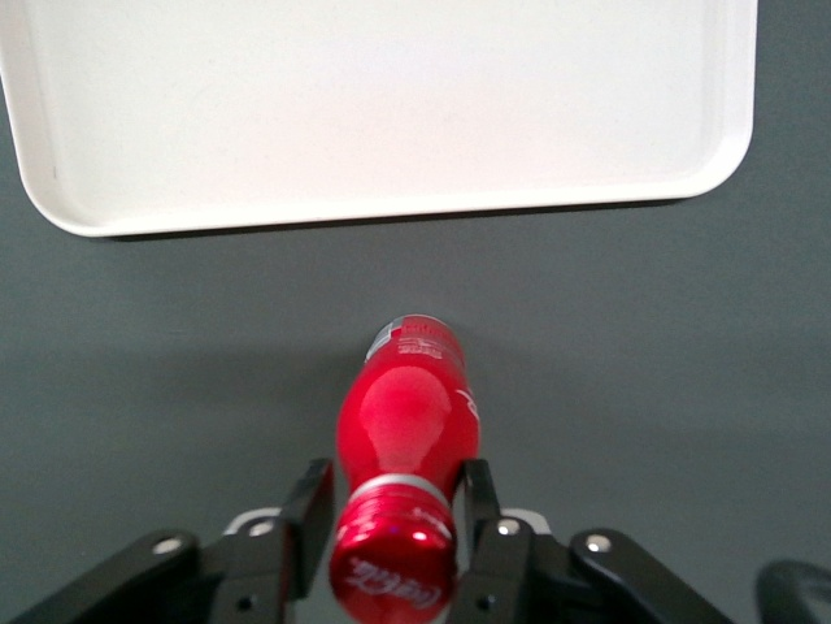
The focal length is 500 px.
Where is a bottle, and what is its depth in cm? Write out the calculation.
Location: (408, 423)
Edges: (343, 466), (458, 472)
Apparent size = √((458 - 343)² + (472 - 466)²) = 115 px
True size ≈ 3.4 cm
Distance from the camera = focal length · true size / apparent size = 500 · 3.4 / 115 = 14.8 cm
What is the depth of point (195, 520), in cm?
28.9
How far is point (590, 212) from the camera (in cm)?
26.3
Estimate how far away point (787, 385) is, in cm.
27.8
